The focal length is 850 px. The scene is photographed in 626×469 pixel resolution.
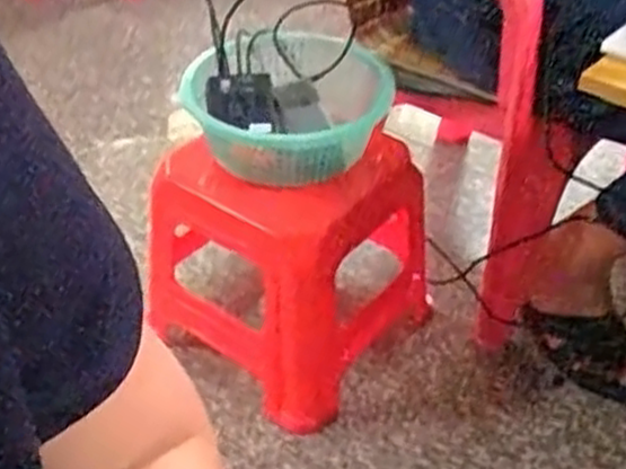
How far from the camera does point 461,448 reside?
3.383 ft

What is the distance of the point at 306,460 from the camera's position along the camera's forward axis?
0.996 meters

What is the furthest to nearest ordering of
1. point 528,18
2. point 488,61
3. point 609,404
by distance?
point 609,404 → point 488,61 → point 528,18

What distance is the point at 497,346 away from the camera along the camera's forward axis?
1164 mm

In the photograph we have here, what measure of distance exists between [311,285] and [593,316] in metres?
0.411

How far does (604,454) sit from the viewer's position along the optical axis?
103.4cm

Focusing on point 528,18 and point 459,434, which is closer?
point 528,18

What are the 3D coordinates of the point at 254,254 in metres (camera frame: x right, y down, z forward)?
(-0.066, 0.022, 0.959)

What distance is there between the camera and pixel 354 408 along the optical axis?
1.063 metres

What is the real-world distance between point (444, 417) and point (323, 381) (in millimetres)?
163

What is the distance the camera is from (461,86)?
3.515 feet

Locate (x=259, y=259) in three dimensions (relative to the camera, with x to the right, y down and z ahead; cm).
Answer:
(-6.0, 2.9, 96.3)

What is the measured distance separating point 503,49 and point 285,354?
17.08 inches

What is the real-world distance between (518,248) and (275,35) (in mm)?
428

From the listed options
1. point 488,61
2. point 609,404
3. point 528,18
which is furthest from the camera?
point 609,404

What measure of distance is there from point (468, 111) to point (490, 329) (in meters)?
0.313

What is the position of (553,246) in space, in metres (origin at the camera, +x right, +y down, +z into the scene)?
(0.315, 0.016, 1.137)

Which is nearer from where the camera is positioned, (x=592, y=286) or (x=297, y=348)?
(x=297, y=348)

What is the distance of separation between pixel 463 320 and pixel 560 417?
18.5 centimetres

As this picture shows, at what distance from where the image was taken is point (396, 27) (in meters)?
1.110

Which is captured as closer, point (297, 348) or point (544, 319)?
point (297, 348)

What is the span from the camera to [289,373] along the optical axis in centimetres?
103.7

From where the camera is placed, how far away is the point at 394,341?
1157 millimetres
